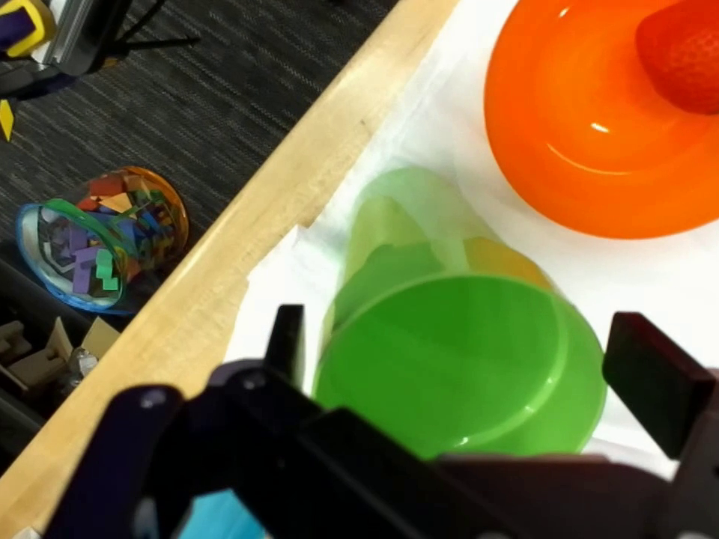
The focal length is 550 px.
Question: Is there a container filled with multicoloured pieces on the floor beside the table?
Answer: Yes, a container of multicoloured pieces is on the floor beside the table.

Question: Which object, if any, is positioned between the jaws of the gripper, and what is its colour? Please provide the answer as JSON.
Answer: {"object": "cup", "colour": "green", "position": "between the jaws"}

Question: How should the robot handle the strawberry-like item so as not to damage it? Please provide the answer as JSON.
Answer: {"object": "strawberry-like item", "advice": "Grip it gently by its sides, using light force, and lift it slowly."}

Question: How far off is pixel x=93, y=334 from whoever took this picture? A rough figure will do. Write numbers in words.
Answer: one hundred forty-three centimetres

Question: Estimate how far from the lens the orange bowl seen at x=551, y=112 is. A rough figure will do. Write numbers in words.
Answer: twenty-five centimetres

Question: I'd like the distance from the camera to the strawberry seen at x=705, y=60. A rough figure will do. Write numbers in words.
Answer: twenty centimetres

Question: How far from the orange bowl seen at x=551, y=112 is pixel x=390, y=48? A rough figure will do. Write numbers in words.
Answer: eight centimetres

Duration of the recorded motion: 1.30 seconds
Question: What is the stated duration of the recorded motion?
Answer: The stated duration of the recorded motion is 1.30 seconds.

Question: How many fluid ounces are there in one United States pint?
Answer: There are 16 fluid ounces in one United States pint.

